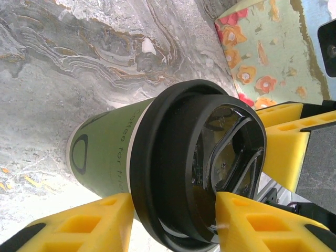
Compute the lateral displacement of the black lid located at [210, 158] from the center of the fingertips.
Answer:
0.017 m right
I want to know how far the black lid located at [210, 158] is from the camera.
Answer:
approximately 0.096 m
